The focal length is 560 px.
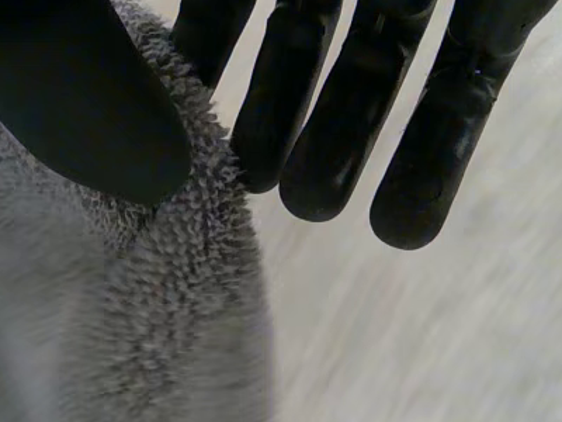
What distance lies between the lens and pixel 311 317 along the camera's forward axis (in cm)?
61.9

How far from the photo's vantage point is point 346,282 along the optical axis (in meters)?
0.616

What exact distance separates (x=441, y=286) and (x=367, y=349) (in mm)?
103

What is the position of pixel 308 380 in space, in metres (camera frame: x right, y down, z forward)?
(0.029, 0.187, 0.609)

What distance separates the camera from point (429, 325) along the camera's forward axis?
1.920ft

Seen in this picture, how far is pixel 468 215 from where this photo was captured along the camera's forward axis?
59.4 cm

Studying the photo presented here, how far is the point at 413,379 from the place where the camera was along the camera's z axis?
0.580 meters

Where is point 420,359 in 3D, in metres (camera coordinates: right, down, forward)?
(0.144, 0.154, 0.582)

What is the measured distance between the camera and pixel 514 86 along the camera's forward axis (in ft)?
1.986

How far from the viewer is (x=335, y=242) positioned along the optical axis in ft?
2.056

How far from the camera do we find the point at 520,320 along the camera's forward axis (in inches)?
22.17

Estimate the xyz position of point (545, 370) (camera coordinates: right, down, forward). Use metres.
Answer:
(0.255, 0.155, 0.550)

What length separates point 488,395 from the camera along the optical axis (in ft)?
1.835
